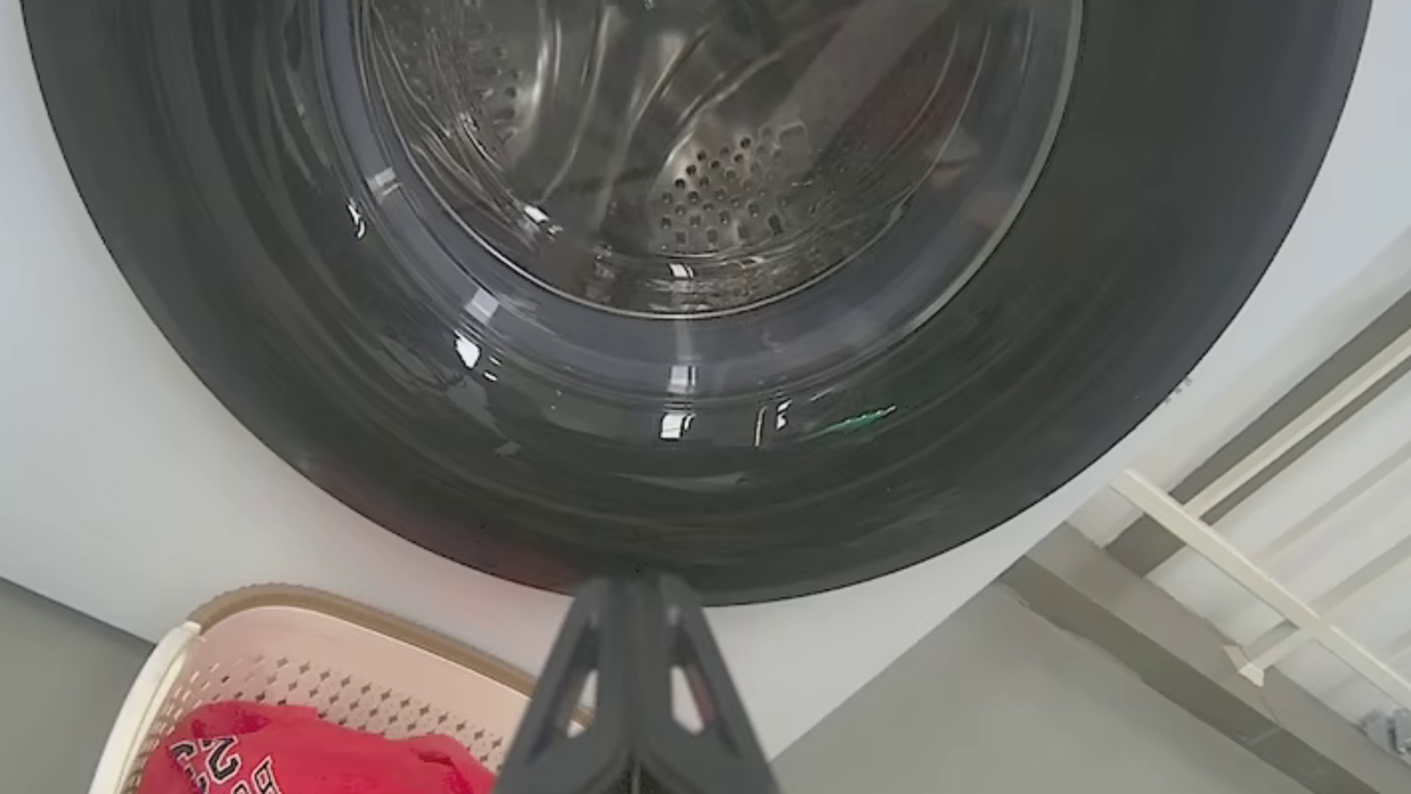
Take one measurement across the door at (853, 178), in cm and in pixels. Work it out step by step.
Real span ~ 48.2 cm
Opposite edges: (74, 178), (1312, 178)
Span in pixels = 1312 - 74 = 1238 px
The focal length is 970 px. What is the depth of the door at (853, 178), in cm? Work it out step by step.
Depth = focal length * real span / span in pixels = 970 * 48.2 / 1238 = 37.8 cm
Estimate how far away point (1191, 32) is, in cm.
34.8
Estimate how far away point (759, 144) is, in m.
0.439
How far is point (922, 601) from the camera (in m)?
0.556
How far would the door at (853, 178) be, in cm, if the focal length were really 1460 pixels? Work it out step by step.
Depth = focal length * real span / span in pixels = 1460 * 48.2 / 1238 = 56.8 cm
